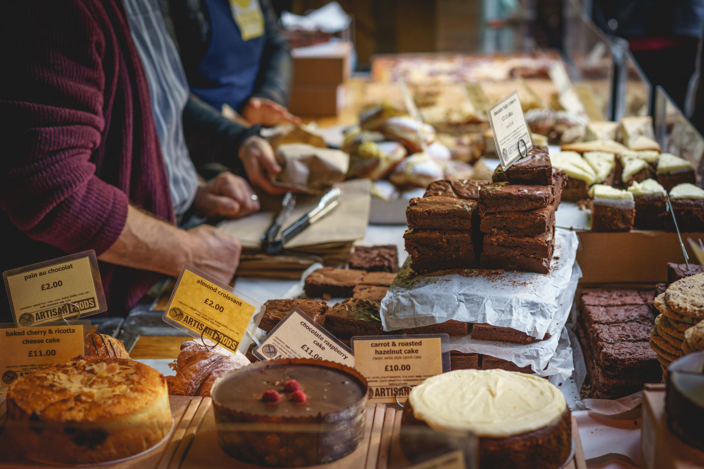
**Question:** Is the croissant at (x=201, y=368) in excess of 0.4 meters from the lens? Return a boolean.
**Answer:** true

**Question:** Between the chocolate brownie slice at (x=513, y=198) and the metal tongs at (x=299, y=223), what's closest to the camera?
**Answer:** the chocolate brownie slice

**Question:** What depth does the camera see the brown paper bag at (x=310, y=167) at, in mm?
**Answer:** 1531 millimeters

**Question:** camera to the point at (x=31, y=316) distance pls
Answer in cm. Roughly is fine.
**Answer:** 94 centimeters

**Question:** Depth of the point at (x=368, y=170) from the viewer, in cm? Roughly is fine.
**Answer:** 163 centimeters

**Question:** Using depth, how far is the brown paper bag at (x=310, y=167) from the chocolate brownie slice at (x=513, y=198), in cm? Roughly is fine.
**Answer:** 57 centimeters

